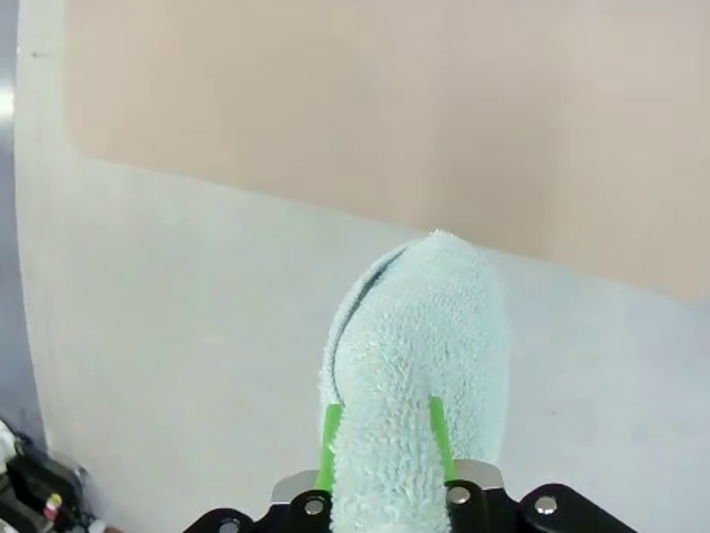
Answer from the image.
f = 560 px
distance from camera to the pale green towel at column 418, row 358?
Maybe 153 mm.
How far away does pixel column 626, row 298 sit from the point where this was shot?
1148 mm or so.
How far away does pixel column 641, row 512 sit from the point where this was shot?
The depth is 1331 mm.
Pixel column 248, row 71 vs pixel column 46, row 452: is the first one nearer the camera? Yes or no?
Yes.
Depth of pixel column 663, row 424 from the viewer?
Roughly 1237 mm.
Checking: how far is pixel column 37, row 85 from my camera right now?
Roughly 1478 mm from the viewpoint.
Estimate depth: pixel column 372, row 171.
Depth: 415 mm.
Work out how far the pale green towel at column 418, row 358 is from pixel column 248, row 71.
Estimated: 329 mm.
